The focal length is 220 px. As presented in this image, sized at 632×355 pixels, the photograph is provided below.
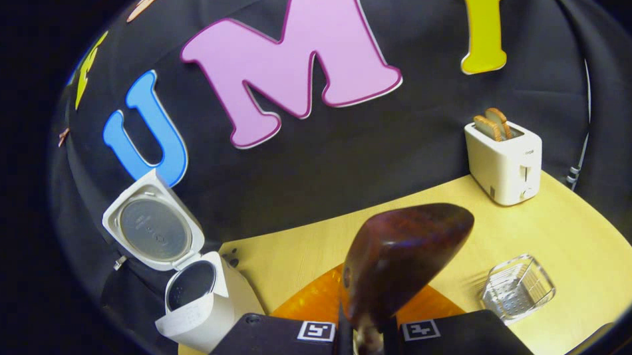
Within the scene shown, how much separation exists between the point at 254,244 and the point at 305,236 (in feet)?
0.687

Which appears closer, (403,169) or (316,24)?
(316,24)

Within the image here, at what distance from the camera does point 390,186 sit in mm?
543

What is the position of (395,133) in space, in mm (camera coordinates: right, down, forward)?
(171, -111, 438)

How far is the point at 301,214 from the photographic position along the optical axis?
60.7cm

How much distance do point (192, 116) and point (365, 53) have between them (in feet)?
1.181

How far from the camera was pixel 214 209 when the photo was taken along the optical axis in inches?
22.90

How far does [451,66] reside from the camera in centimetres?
32.3

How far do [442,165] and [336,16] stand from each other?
485 millimetres

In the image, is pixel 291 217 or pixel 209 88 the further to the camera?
pixel 291 217

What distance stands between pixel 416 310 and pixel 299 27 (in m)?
0.412

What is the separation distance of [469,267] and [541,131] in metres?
0.509

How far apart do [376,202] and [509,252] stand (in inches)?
15.10

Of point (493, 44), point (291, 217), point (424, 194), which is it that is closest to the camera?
point (493, 44)

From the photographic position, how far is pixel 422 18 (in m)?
0.254

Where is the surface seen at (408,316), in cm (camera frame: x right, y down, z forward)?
(3.6, 7.0, 6.9)

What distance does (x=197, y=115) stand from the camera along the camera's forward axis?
37.6 cm

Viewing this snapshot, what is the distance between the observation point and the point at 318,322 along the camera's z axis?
0.069m

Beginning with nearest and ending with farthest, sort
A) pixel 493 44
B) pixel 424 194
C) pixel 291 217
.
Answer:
pixel 493 44 < pixel 424 194 < pixel 291 217

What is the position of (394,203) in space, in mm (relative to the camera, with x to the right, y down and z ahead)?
(218, 85, 565)

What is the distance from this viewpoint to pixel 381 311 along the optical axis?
0.061 meters

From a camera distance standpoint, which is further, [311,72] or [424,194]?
[424,194]

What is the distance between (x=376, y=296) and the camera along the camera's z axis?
58 millimetres
